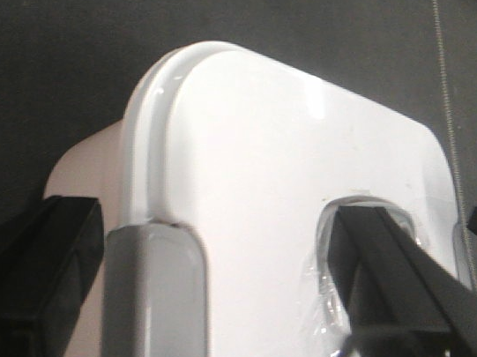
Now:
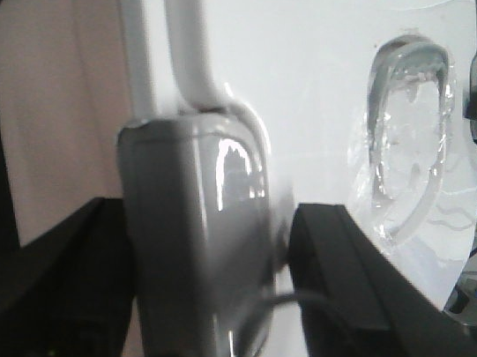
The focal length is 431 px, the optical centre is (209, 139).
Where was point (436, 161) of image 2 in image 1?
hidden
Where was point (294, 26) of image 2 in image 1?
[241, 179]
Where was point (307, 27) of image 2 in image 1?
[253, 180]
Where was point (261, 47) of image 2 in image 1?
[211, 189]
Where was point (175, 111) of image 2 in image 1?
[145, 220]
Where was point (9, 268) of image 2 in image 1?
on the gripper
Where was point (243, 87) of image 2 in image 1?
[192, 212]
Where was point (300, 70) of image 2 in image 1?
[243, 207]
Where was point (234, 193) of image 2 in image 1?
[171, 277]
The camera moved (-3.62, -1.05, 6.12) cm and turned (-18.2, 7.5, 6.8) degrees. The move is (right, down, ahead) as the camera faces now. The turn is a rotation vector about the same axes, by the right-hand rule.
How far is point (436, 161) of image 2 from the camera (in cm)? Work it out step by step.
Match in image 1: hidden, so can't triangulate
Depth by eye ≈ 22.8 cm
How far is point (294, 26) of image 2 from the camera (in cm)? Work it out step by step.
Match in image 1: (241, 179)
Lens distortion: small
With the camera's turn undone = (241, 179) rotated by (18.2, -7.5, -6.8) degrees = (181, 40)
Parallax in x = 181 − 294 = -113 px
Pixels from centre = 181 − 209 = -28 px
Depth = (focal length × move right − pixels from centre × move ahead) / parallax = (431 × (-3.62) − (-28) × 6.12) / (-113) = (-1560.22 − (-171.36)) / (-113) = -1388.86 / (-113) = 12.3 cm
